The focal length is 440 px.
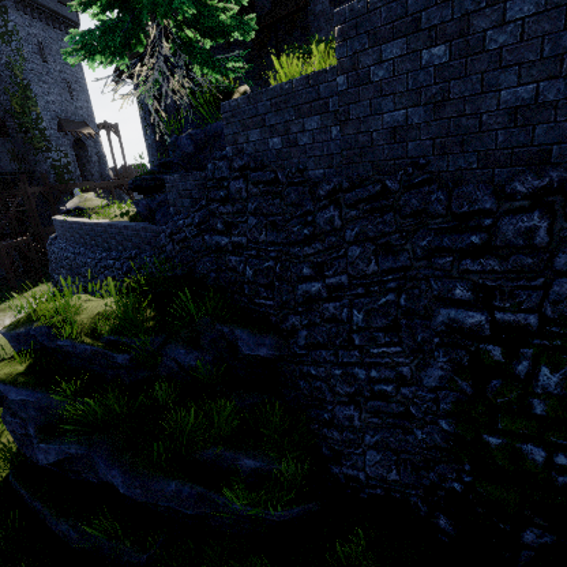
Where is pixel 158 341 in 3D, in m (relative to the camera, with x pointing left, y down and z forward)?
(2.31, 1.12, 8.03)

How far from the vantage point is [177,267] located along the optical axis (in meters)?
11.0

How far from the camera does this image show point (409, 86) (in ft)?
18.3

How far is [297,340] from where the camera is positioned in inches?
299

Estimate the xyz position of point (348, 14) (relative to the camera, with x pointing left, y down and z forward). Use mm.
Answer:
(-824, -3347, 6048)

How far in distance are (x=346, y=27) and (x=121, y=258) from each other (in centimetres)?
1073

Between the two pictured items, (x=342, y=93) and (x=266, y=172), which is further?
(x=266, y=172)

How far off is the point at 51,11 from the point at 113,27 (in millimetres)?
39259

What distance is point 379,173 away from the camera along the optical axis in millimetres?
6179

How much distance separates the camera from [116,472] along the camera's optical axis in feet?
21.3

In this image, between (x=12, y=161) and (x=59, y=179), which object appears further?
(x=59, y=179)

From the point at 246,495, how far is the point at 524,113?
5.86 m

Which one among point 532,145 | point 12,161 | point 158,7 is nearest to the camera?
point 532,145

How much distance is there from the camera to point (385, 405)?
6.15 metres

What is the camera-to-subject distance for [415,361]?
581 centimetres

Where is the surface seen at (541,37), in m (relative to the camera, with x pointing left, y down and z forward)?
(-2.41, -2.25, 4.43)

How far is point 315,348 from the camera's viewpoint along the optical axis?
291 inches

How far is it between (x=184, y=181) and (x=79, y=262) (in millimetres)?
9297

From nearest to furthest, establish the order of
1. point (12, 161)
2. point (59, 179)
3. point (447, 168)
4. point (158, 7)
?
point (447, 168) < point (158, 7) < point (12, 161) < point (59, 179)

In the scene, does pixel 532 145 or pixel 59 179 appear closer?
pixel 532 145

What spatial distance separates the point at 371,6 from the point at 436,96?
1440mm

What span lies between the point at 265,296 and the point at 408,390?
3351mm

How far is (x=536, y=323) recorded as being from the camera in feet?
15.3
